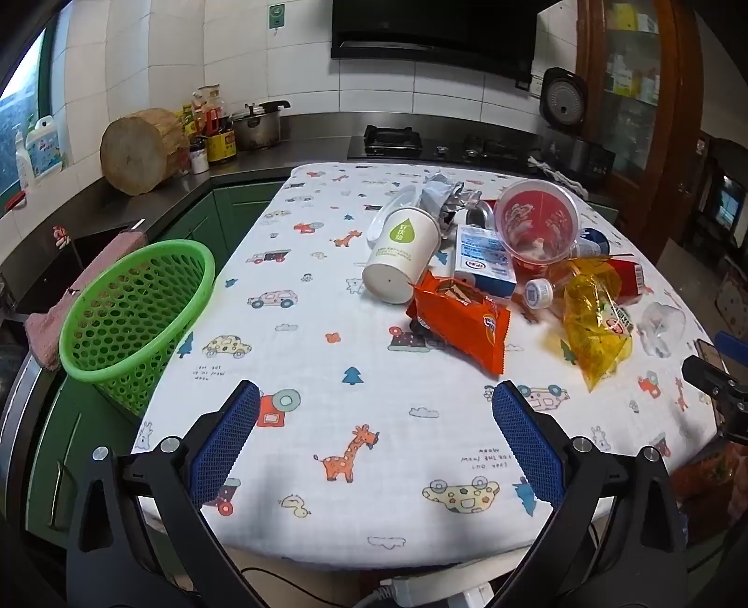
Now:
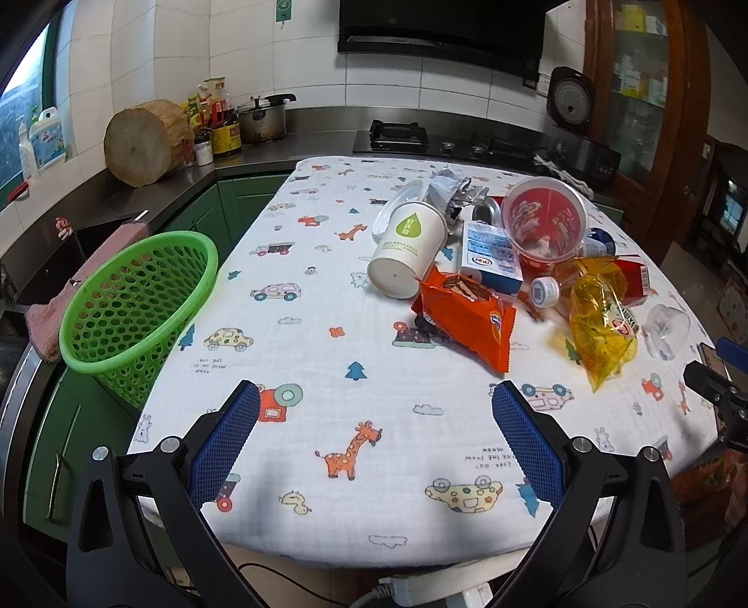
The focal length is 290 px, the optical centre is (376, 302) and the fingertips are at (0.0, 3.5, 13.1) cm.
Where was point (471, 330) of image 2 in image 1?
[465, 333]
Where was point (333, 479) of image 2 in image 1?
[332, 482]
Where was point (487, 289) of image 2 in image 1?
[481, 292]
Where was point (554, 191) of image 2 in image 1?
[546, 194]
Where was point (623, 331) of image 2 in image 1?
[617, 331]
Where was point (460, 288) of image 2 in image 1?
[454, 292]
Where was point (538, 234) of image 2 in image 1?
[532, 236]
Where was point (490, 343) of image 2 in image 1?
[485, 346]
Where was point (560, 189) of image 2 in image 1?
[552, 191]
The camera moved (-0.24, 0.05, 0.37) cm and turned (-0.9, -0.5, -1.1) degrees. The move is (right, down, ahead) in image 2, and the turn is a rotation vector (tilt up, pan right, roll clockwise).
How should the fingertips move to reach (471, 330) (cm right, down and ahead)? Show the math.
In image 1: (465, 333)
Lens distortion: small
Corrected for the turn = (465, 333) rotated by (0.9, 0.5, 1.1) degrees = (467, 330)
Disparity in x = 467 - 471 = -4 px, too small to triangulate
Depth by eye ≈ 22.2 cm
Right of the camera ≈ 7.6 cm
Down from the camera ≈ 2.3 cm
Offset = (right, down, depth) - fingertips = (7.6, 2.3, 22.2) - (0.0, 3.5, 13.1) = (7.6, -1.2, 9.1) cm
Between the fingers? no
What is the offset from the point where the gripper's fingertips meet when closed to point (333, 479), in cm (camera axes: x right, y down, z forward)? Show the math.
In image 1: (332, 482)
Lens distortion: too large to triangulate
Depth by eye ≈ 15.8 cm
Right of the camera ≈ -2.7 cm
Down from the camera ≈ 11.3 cm
Offset = (right, down, depth) - fingertips = (-2.7, 11.3, 15.8) - (0.0, 3.5, 13.1) = (-2.7, 7.8, 2.7) cm
Between the fingers? no
